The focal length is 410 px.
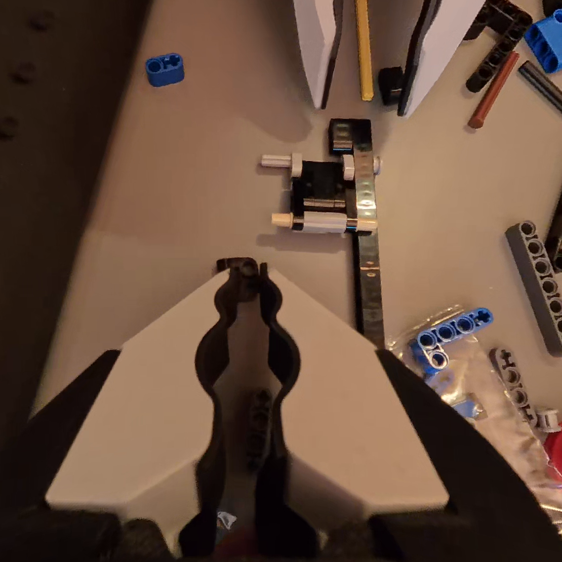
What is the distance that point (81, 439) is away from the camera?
0.07m

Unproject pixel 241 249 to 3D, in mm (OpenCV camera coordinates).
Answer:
(-17, -12, 163)

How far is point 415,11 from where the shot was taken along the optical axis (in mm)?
197

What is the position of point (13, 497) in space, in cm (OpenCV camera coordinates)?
(-4.2, 3.4, 5.8)

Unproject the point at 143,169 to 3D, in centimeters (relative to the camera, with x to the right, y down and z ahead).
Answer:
(-5.7, -4.4, 16.5)

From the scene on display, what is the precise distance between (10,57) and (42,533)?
0.16 m

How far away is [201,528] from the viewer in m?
0.14

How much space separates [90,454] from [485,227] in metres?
0.17

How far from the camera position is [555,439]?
6.16 inches

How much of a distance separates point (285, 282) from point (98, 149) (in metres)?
0.09

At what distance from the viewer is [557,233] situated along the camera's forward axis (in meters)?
0.17

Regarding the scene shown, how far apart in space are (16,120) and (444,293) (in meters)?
0.17

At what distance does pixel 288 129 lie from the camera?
0.18 metres

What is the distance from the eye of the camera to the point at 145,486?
0.200ft

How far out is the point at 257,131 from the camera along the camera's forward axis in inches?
6.88

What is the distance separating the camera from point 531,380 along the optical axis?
0.17 meters

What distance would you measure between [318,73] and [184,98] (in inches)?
2.24
